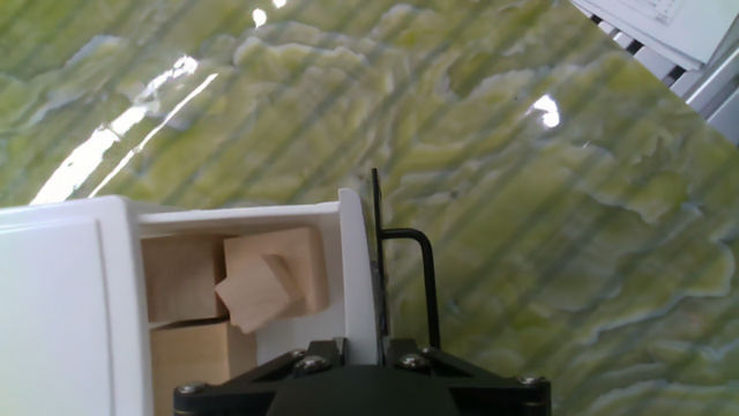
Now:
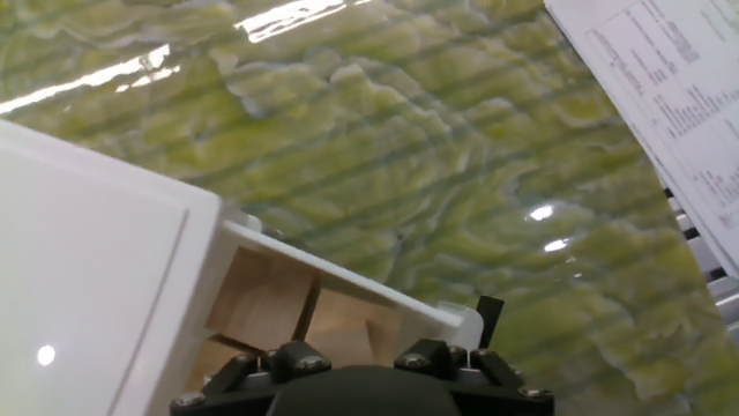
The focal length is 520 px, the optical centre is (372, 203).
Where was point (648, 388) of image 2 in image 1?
[653, 211]
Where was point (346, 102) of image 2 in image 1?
[258, 76]
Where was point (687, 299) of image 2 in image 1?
[656, 111]
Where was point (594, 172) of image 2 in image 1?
[515, 33]
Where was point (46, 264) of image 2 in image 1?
[4, 325]
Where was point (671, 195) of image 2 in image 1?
[599, 20]
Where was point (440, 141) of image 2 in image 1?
[360, 72]
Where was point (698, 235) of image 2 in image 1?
[641, 45]
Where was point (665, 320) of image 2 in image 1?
[643, 140]
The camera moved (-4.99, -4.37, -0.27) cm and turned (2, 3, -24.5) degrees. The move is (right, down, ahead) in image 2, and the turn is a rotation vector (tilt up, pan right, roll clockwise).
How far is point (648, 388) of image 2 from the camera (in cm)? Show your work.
In image 1: (653, 211)
Lens distortion: small
Without the rotation = (653, 211) rotated by (-2, -3, 24.5) degrees = (589, 336)
Disparity in x = 589 - 648 = -59 px
Pixels from centre = 589 - 372 = 217 px
Depth = (focal length * move right - pixels from centre * move ahead) / disparity = (520 * (-4.99) - 217 * (-0.27)) / (-59) = (-2594.8 - (-58.59)) / (-59) = -2536.21 / (-59) = 43.0 cm
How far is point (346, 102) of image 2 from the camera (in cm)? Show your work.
In image 1: (258, 76)
Lens distortion: small
Without the rotation = (258, 76) rotated by (-2, -3, 24.5) degrees = (291, 52)
Disparity in x = 291 - 346 = -55 px
Pixels from centre = 291 - 372 = -81 px
Depth = (focal length * move right - pixels from centre * move ahead) / disparity = (520 * (-4.99) - (-81) * (-0.27)) / (-55) = (-2594.8 - 21.87) / (-55) = -2616.67 / (-55) = 47.6 cm
